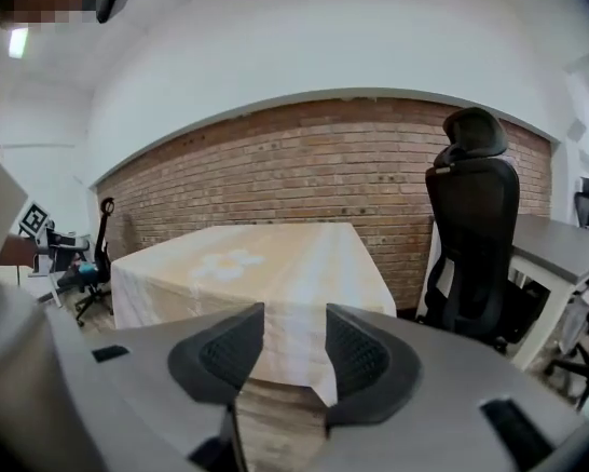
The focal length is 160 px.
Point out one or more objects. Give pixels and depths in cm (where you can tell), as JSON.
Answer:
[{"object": "black office chair", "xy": [471, 241]}, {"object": "tablecloth", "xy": [259, 257], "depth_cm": 43.9}]

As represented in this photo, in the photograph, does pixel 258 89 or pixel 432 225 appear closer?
pixel 258 89

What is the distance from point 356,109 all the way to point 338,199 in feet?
1.763

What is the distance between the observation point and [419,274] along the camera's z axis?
91.4cm

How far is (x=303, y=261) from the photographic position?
393mm

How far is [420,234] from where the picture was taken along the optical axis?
0.849 metres

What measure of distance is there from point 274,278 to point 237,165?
901mm

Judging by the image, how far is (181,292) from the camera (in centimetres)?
30.2

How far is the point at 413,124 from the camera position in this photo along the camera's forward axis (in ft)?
2.265

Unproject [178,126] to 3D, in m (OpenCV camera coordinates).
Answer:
(-0.800, -0.735, 0.840)

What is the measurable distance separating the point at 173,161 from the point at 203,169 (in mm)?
356

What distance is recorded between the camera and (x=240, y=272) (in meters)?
0.359

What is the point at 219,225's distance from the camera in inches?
43.75

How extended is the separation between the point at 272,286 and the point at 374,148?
900 mm

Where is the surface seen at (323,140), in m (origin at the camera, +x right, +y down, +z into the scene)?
(0.163, -0.537, 0.831)

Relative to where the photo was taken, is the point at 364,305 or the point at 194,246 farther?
the point at 194,246

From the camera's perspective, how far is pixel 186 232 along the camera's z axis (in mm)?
1207

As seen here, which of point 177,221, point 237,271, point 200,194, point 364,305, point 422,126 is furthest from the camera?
point 177,221
